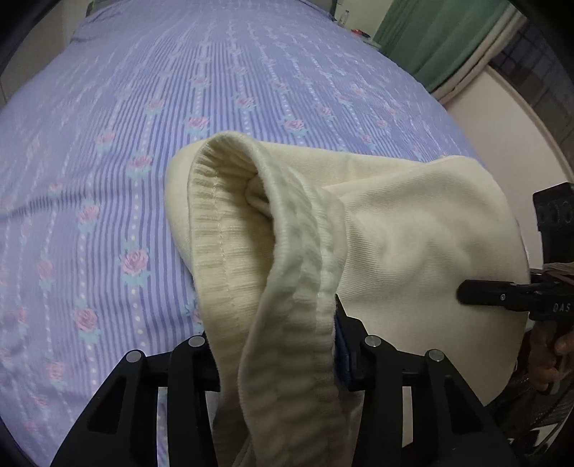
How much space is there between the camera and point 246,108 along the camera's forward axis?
197mm

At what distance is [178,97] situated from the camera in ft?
0.610

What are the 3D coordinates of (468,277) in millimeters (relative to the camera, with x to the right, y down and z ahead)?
(141, 25, 124)

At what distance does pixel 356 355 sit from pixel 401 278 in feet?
0.262

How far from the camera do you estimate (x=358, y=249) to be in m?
0.128

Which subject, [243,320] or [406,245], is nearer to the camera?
[243,320]

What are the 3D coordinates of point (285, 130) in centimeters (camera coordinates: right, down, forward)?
(0.1, -11.1, 19.5)

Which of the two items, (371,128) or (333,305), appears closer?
(333,305)

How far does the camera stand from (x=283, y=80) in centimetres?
23.8

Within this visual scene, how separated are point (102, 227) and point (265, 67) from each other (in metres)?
0.295

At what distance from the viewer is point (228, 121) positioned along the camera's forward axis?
183 mm

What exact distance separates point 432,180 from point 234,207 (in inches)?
5.76

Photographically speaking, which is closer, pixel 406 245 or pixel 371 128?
pixel 406 245

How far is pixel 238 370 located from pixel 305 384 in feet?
0.080

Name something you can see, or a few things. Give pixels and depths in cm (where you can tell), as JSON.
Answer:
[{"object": "green curtain", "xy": [441, 39]}, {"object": "ribbed waistband", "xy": [222, 230], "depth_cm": 8.7}, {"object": "bed sheet", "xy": [143, 125], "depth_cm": 16.2}]

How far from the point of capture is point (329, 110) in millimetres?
233

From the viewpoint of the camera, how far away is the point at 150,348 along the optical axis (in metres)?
0.108

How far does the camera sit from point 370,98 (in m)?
0.283
